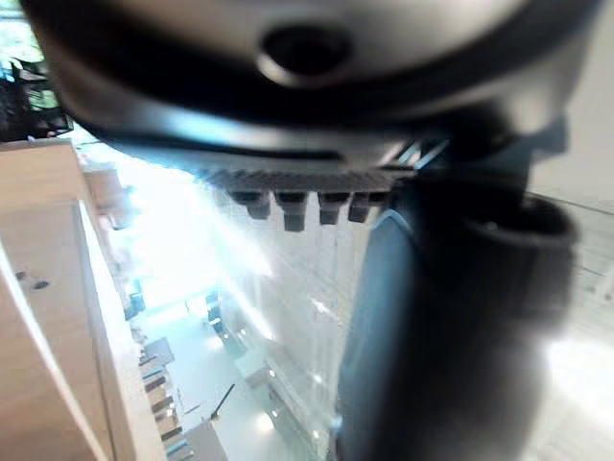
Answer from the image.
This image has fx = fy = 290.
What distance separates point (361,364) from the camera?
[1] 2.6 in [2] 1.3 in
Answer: [1] 2.6 in
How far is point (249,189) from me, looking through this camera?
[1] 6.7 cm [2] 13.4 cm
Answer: [1] 6.7 cm
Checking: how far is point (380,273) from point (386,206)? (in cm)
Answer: 2.0 cm
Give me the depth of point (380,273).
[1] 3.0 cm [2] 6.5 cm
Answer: [2] 6.5 cm
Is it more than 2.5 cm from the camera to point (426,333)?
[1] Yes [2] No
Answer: [1] Yes
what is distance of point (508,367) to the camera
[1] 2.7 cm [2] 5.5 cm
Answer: [2] 5.5 cm
